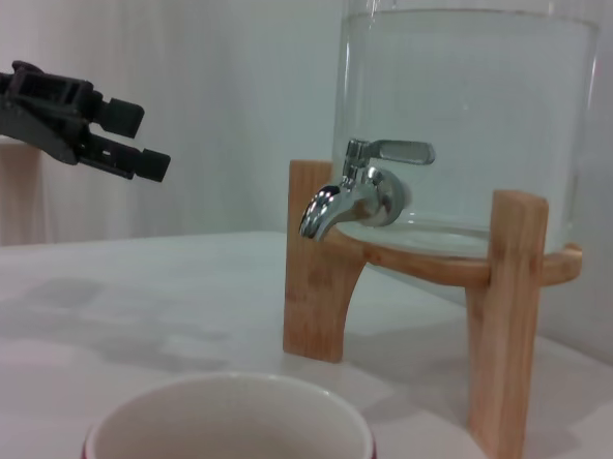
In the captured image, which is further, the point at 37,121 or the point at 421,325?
the point at 421,325

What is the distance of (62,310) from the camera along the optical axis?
54.1cm

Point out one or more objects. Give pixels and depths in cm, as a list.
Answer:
- plain pale wall (213, 92): 98.8 cm

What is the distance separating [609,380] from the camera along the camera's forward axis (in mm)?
450

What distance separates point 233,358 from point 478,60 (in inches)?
10.58

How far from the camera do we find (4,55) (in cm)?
225.2

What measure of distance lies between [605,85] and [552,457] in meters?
0.28

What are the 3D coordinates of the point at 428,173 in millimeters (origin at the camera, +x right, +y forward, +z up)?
(66, 337, 31)

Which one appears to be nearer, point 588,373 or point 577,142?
point 577,142

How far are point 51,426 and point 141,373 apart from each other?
0.258ft

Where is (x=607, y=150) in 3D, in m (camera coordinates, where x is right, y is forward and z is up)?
(0.227, 0.471, 0.060)

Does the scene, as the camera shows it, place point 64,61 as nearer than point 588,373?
No

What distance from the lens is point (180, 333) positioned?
1.654ft

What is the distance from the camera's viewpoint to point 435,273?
0.33m

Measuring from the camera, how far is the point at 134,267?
2.236ft

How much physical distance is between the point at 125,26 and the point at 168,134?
0.29 meters

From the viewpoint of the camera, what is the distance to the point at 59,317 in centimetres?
52.4

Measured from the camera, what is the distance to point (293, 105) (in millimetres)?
817
